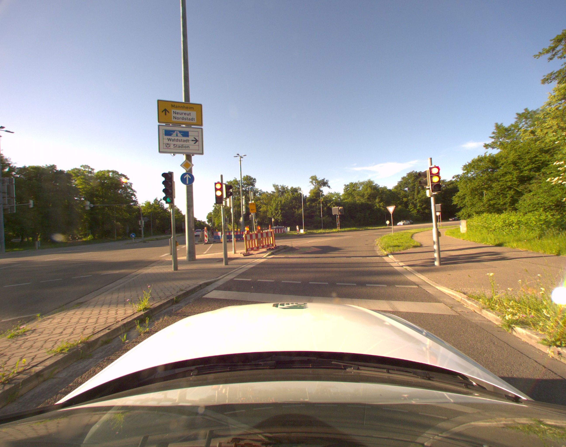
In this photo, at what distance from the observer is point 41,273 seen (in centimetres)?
827

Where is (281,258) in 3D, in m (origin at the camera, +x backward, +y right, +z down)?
(-9.26, -0.25, 1.58)

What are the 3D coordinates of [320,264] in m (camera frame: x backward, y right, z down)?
(-7.89, 1.26, 1.55)

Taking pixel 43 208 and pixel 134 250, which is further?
pixel 43 208

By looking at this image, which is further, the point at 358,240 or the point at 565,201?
the point at 358,240

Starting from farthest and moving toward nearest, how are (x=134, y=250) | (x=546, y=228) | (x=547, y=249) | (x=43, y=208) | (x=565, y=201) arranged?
(x=43, y=208)
(x=134, y=250)
(x=565, y=201)
(x=546, y=228)
(x=547, y=249)

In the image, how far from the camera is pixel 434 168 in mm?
6715

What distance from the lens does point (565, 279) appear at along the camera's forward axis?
14.9 ft

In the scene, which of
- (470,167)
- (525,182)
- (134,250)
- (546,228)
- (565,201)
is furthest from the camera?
(470,167)

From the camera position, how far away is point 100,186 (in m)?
54.5

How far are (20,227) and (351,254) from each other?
5511 centimetres

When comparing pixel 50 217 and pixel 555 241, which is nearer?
pixel 555 241

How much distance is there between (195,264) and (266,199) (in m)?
54.3

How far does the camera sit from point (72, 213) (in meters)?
49.6

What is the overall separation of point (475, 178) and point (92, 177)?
252ft

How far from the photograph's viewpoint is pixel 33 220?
38.1m

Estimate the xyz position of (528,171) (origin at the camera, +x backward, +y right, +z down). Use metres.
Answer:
(-19.35, 22.09, -4.62)

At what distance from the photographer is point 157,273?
23.7ft

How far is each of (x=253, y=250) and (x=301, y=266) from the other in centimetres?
488

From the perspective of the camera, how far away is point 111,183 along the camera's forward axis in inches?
2274

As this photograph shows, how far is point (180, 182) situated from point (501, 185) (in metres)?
27.5

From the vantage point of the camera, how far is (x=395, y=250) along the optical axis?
33.4ft

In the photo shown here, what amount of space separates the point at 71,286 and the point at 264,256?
21.1 ft
